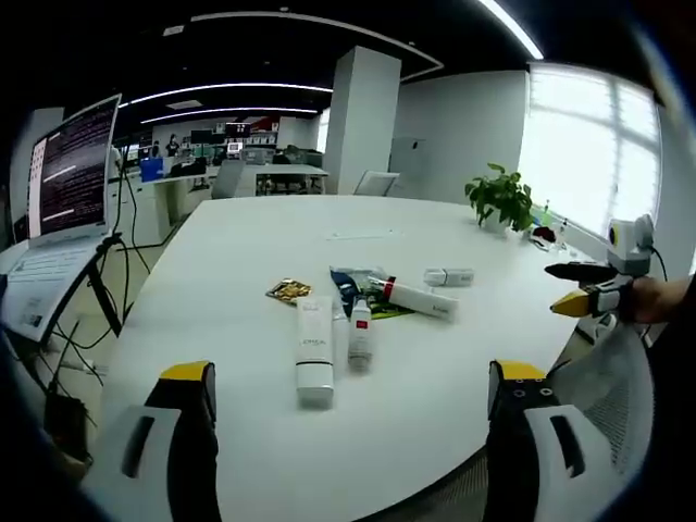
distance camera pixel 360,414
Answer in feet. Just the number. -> 0.7
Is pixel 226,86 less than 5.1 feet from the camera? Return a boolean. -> false
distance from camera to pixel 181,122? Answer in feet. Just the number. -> 14.2
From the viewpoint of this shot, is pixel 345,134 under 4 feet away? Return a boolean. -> false
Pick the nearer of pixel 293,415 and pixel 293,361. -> pixel 293,415
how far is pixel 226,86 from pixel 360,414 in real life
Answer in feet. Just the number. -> 18.3
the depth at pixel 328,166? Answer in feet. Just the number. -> 10.2
